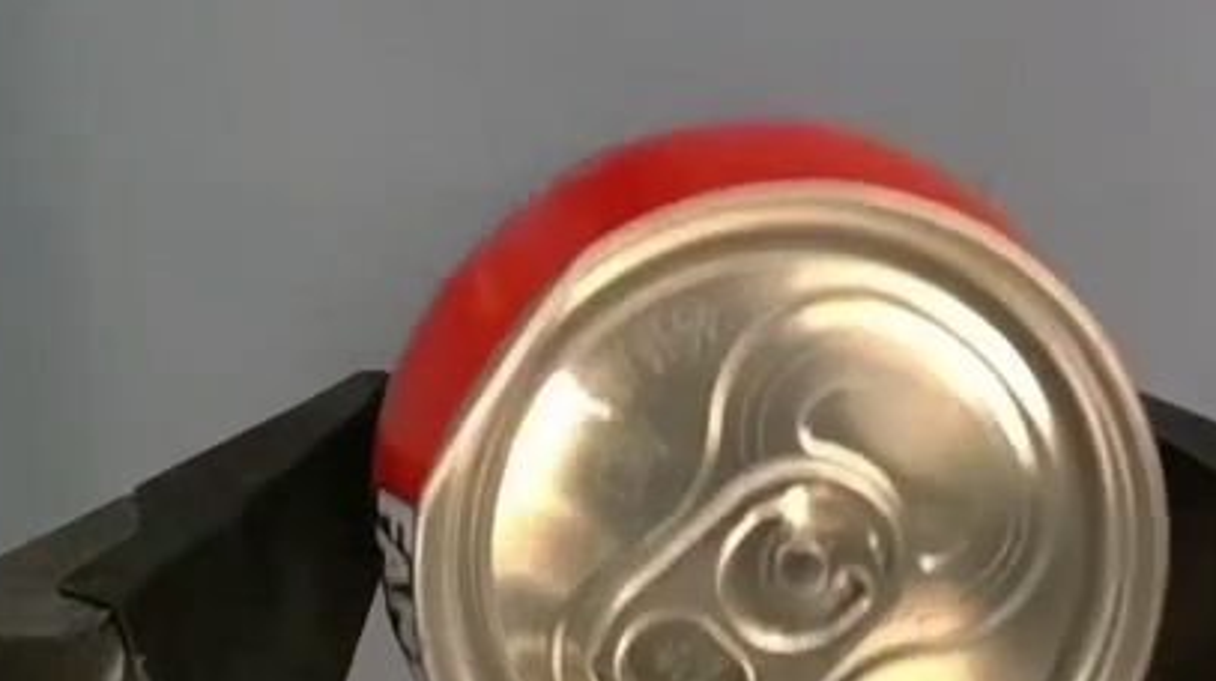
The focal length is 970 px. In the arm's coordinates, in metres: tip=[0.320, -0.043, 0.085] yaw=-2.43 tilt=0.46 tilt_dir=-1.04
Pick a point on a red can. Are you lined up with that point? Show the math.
Red can: at (760, 497)
Spot straight below the gripper: (723, 420)
Offset right in the image ≈ -0.003 m
Offset up in the image ≈ -0.004 m
Image right, in the arm's axes = (cos(yaw), sin(yaw)) = (cos(-2.43), sin(-2.43)) = (-0.757, -0.653)
Image up, in the arm's axes = (-sin(yaw), cos(yaw)) = (0.653, -0.757)
Move = offset right × image right + offset up × image up = -0.003 × (-0.757, -0.653) + (-0.004) × (0.653, -0.757) = (0.000, 0.005) m
Target = tip + move = (0.320, -0.043) + (0.000, 0.005) = (0.320, -0.038) m
Length of the move = √(0.000² + 0.005²) = 0.005 m
Lined up (within 0.02 m)? 0.005 < 0.02, so yes
